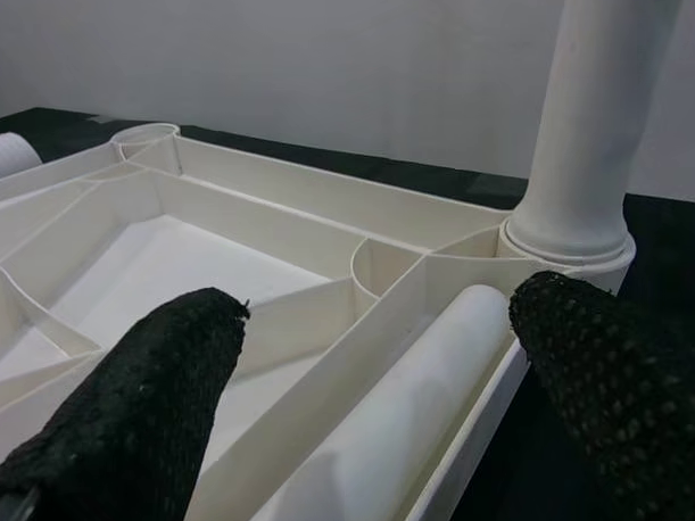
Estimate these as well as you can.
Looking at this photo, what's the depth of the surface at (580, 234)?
approximately 17.9 centimetres
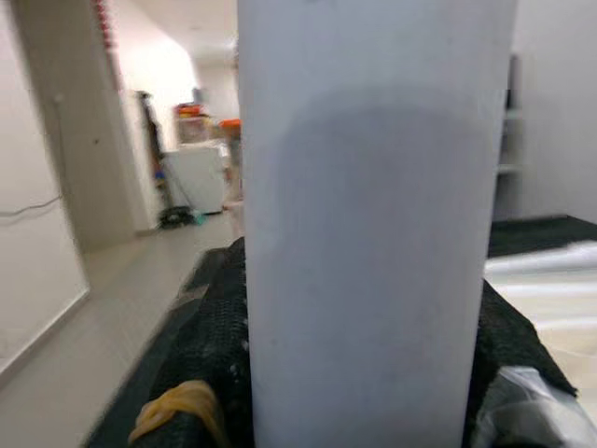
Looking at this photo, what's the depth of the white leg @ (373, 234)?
approximately 5.4 centimetres
